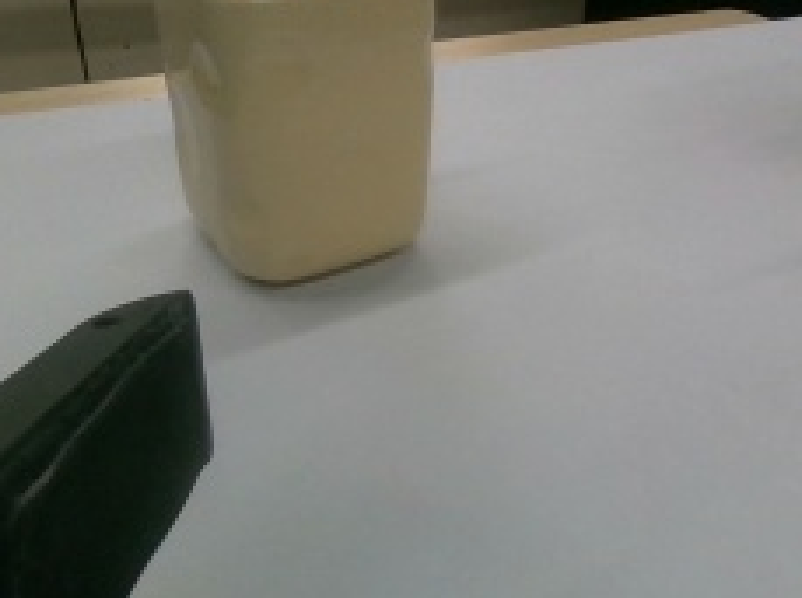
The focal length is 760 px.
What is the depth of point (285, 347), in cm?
26.4
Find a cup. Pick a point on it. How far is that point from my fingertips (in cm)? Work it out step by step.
Where the fingertips would meet: at (549, 318), depth ≈ 11.4 cm
Cup: at (299, 103), depth ≈ 25.0 cm
Forward = object depth - fingertip depth = 25.0 - 11.4 = 13.6 cm
Right of the fingertips ≈ -7.1 cm
Down from the fingertips ≈ -6.2 cm
Distance = √(forward² + right² + down²) = √(13.6² + (-7.1)² + (-6.2)²) = 16.5 cm
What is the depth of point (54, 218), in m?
0.323
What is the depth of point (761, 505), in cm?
22.0
